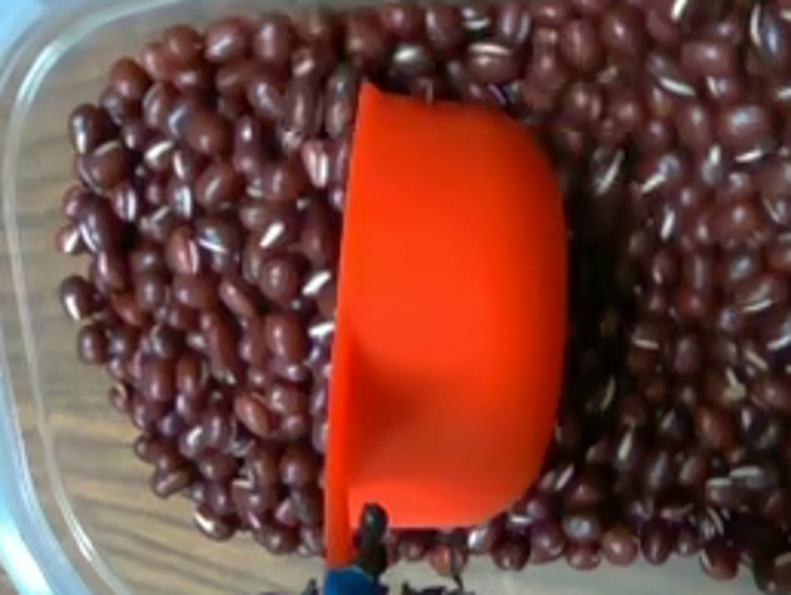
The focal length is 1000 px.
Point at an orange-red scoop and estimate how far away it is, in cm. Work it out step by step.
Pixel: (458, 243)
Edges: (434, 525), (468, 109)
Size in the image = √((468 − 434)² + (525 − 109)²) = 417 px
Actual size ≈ 5.4 cm
Depth = focal length × actual size ÷ size in the image = 1000 × 5.4 ÷ 417 = 12.9 cm
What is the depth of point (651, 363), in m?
0.141
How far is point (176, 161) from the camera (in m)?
0.152
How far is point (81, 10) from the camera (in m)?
0.136
